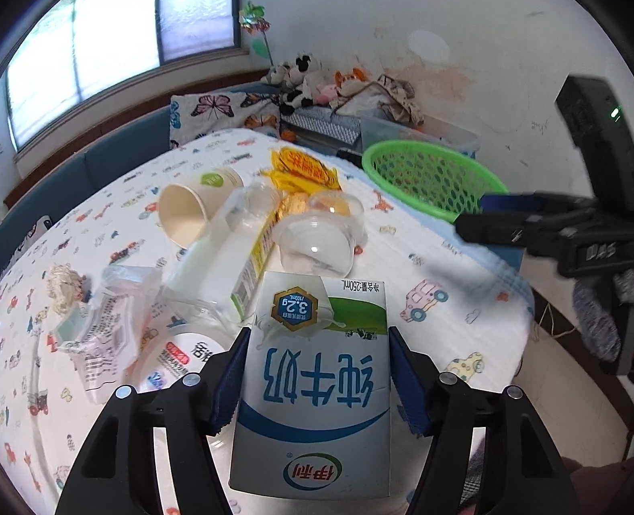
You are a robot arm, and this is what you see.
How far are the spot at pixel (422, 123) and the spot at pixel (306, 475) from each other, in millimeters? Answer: roughly 1148 mm
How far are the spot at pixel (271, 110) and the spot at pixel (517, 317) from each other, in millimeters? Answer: roughly 1359 mm
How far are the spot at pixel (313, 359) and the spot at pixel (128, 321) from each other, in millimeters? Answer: roughly 115 mm
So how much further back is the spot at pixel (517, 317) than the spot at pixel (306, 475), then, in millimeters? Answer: roughly 106 mm
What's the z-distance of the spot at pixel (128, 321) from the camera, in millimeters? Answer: roughly 115 mm
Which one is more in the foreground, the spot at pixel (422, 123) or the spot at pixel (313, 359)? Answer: the spot at pixel (313, 359)
